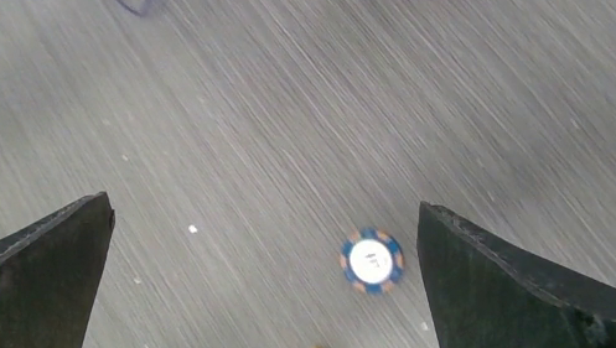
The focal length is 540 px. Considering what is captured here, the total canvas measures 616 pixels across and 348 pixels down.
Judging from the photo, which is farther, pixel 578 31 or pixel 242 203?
pixel 242 203

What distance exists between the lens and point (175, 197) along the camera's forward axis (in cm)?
39.8

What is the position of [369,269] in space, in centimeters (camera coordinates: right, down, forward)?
(4.0, 6.2, 35.6)

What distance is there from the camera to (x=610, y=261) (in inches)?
12.61

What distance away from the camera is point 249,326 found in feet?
1.24

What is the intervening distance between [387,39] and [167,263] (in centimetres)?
22.6

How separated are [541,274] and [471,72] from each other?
268 mm

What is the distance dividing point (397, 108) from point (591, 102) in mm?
113

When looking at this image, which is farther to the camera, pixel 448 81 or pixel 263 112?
pixel 263 112

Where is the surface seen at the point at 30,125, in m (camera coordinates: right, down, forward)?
(-0.237, -0.041, 0.439)

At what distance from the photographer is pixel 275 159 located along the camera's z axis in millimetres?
378

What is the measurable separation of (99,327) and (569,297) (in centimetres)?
39.9

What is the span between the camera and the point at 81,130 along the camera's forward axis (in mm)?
424

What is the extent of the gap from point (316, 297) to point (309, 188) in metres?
0.07

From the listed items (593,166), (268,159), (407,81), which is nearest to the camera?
(593,166)

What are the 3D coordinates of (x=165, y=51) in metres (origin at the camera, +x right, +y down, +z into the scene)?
(-0.111, -0.095, 0.405)

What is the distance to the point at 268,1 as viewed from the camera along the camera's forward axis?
383 mm

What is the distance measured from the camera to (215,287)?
1.271 feet

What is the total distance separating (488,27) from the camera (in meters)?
0.34

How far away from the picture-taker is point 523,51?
0.34 m

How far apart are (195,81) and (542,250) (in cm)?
26.1

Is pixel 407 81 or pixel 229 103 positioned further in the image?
pixel 229 103

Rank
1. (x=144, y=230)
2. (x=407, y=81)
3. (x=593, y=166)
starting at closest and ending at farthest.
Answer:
1. (x=593, y=166)
2. (x=407, y=81)
3. (x=144, y=230)
